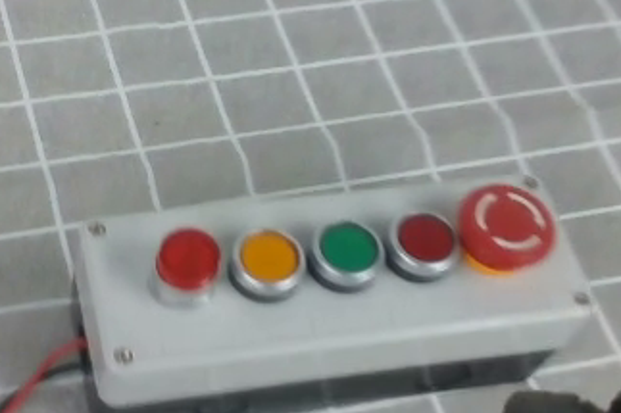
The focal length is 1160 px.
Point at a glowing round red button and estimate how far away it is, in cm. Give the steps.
Position in the image: (187, 260)
Opposite edges: (156, 260), (220, 260)
Apparent size = 220 - 156 = 64 px
Real size ~ 2.4 cm
Depth = focal length * real size / apparent size = 1160 * 2.4 / 64 = 43.5 cm
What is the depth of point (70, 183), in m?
0.559
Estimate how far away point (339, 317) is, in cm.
45.4
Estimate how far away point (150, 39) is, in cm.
61.6
